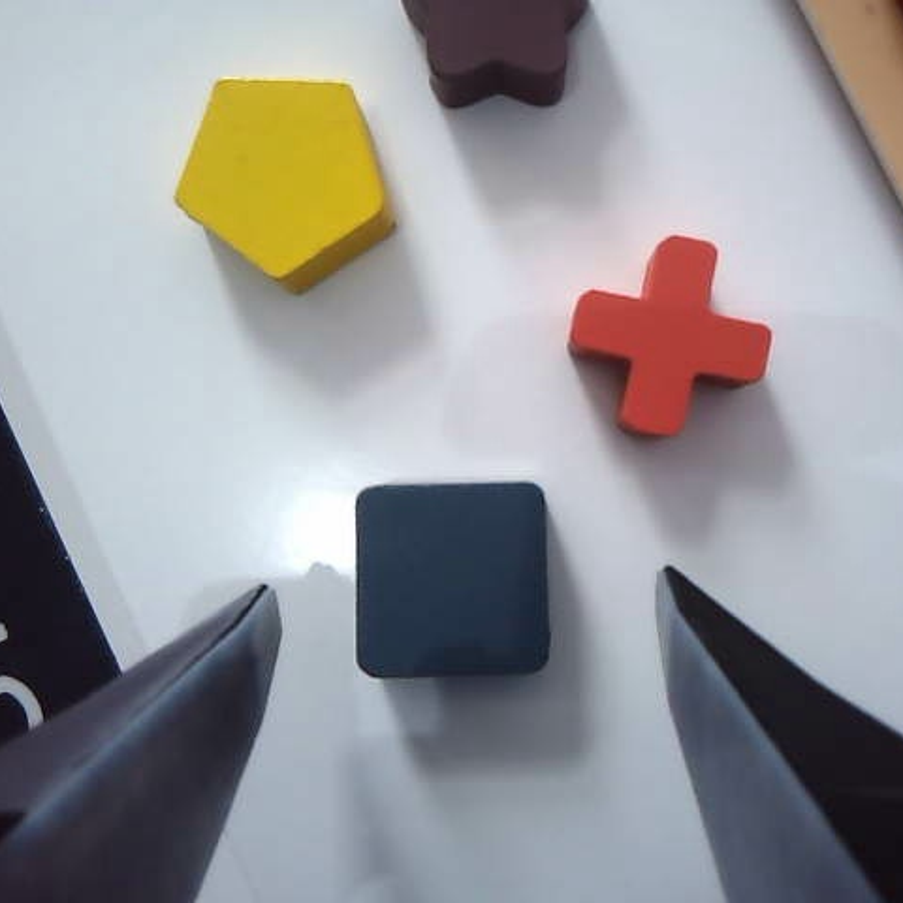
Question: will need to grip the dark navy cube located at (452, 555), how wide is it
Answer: 3 centimeters.

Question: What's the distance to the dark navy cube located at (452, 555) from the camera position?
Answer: 14 centimeters.

